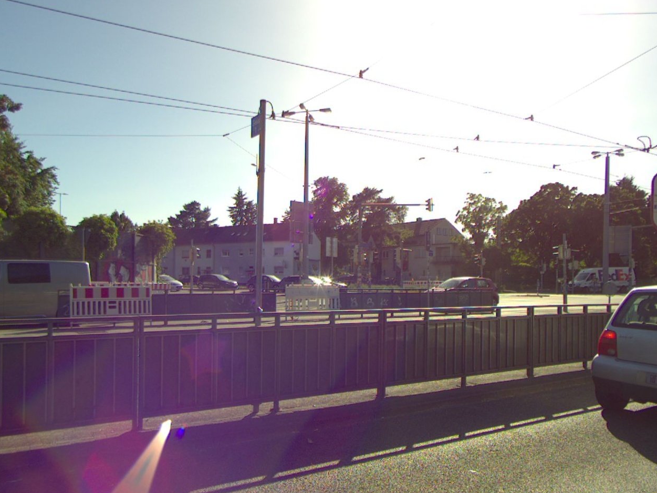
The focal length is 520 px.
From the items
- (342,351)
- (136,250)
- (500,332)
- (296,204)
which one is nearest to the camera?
(342,351)

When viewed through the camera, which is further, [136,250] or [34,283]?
[136,250]

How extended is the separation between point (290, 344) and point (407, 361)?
1739mm

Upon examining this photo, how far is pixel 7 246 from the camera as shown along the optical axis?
20.3 m

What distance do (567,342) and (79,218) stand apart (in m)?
21.4

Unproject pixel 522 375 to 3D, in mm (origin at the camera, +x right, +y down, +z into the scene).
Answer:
(2644, 1710, 7380)

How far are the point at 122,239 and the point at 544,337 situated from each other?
110 feet

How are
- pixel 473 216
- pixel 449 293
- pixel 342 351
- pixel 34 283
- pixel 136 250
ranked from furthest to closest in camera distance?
pixel 473 216 > pixel 136 250 > pixel 449 293 > pixel 34 283 > pixel 342 351

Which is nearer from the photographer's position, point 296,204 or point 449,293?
point 449,293

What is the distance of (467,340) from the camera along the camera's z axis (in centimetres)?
699

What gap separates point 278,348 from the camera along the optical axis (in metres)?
5.18

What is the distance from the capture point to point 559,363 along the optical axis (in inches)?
327

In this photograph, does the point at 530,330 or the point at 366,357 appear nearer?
the point at 366,357

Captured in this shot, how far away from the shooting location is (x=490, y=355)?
7249 millimetres

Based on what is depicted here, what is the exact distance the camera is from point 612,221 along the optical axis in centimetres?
5260

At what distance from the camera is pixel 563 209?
6950 centimetres

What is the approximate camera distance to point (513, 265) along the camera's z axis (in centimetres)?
8210

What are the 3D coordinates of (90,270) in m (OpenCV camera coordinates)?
(-7.10, 0.67, 14.73)

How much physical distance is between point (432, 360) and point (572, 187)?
278ft

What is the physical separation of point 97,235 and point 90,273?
9431 millimetres

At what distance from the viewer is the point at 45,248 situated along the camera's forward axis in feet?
70.6

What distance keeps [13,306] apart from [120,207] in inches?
990

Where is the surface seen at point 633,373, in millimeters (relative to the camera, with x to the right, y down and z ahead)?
(3229, 1321, 5881)
